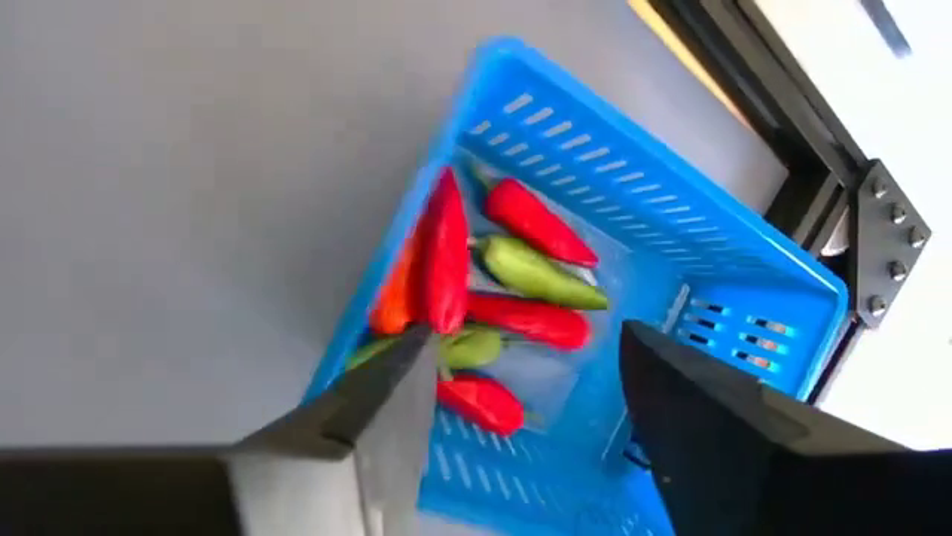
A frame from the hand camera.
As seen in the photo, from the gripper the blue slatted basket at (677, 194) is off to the right.
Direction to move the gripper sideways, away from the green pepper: left.
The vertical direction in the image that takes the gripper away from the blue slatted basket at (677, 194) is down.
